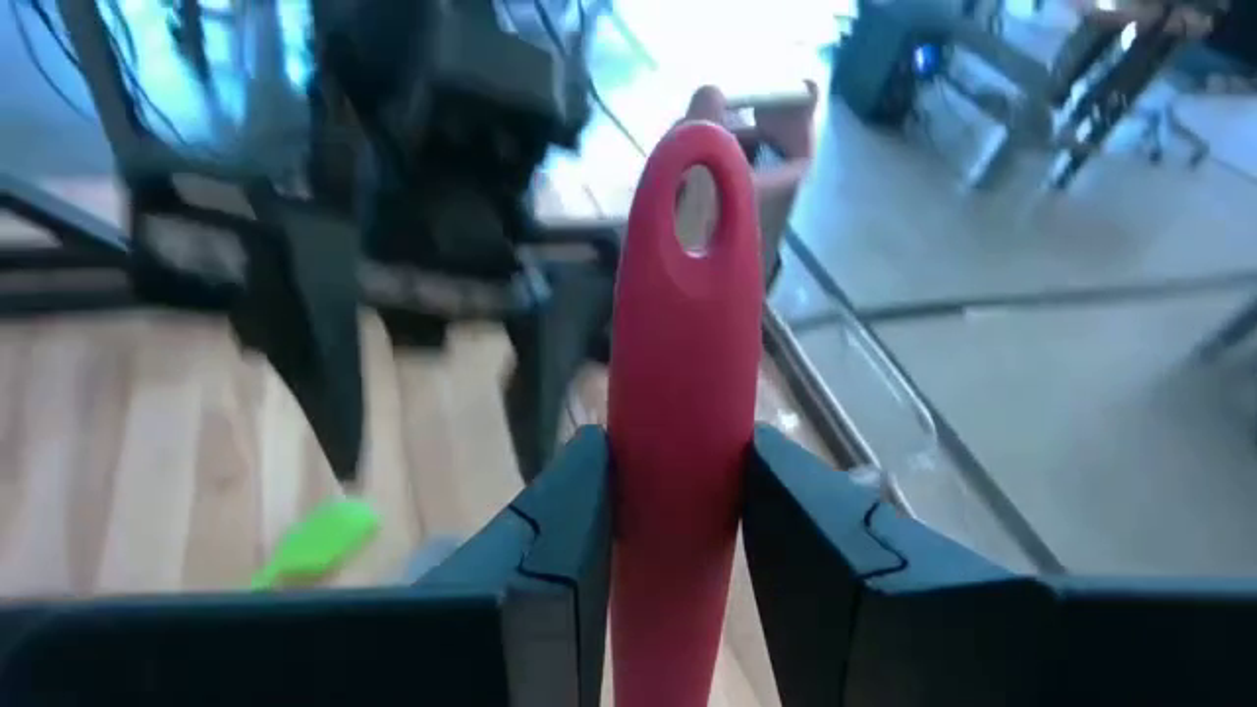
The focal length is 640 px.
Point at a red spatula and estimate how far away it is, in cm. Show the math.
Position in the image: (688, 293)
Opposite edges: (609, 410), (752, 420)
Span in the image = sqrt((752 - 609)^2 + (420 - 410)^2) = 143 px
True span: about 2.1 cm
Distance from the camera = focal length * true span / span in the image = 640 * 2.1 / 143 = 9.4 cm
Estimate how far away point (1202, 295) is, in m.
2.745
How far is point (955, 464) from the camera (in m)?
1.816
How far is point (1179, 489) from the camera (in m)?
1.900
